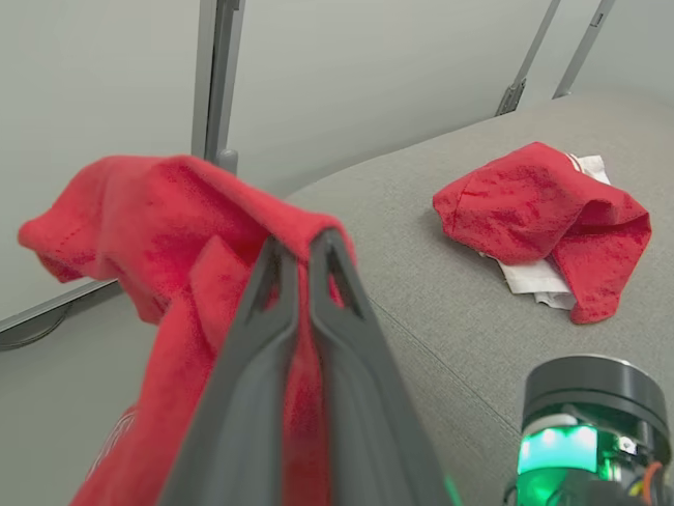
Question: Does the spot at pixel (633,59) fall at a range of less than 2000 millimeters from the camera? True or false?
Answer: True.

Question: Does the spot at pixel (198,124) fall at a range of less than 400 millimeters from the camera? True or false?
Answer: False.

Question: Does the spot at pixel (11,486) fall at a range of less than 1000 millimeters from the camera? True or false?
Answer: True.

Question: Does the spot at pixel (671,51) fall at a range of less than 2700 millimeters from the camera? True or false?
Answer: True.

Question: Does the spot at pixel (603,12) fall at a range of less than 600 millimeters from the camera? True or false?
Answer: False.

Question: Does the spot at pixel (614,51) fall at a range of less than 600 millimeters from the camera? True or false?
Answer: False.

